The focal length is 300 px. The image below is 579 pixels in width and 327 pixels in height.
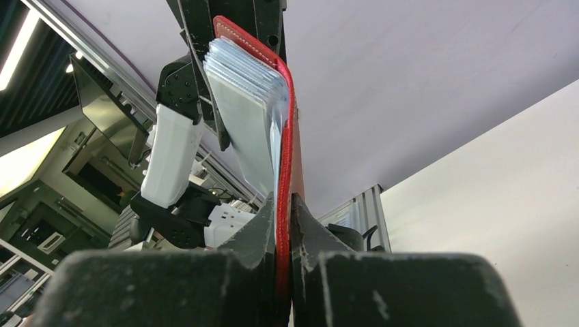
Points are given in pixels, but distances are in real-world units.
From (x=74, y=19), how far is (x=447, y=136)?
891mm

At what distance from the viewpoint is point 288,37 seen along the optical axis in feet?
2.053

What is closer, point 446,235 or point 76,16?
point 446,235

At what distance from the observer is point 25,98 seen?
3.171 metres

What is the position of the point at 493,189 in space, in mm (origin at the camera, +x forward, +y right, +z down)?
(502, 352, 43)

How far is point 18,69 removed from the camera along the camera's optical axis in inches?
108.95

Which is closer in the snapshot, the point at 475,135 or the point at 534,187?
the point at 534,187

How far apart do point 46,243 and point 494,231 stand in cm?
533.6

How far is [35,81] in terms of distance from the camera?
10.218 feet

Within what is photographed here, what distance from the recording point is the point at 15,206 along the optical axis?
405.0cm

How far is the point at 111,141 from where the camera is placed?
80.1 cm

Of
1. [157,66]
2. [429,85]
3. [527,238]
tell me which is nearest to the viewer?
[527,238]

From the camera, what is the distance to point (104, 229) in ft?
14.792

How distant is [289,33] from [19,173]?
189.28 inches

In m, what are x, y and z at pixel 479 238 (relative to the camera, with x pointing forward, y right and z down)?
(0.458, 0.300, 0.115)

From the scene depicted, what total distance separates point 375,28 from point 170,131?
0.450m

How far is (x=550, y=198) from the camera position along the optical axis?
1.390ft

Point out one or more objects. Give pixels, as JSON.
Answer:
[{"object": "fanned sleeves", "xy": [246, 116]}]
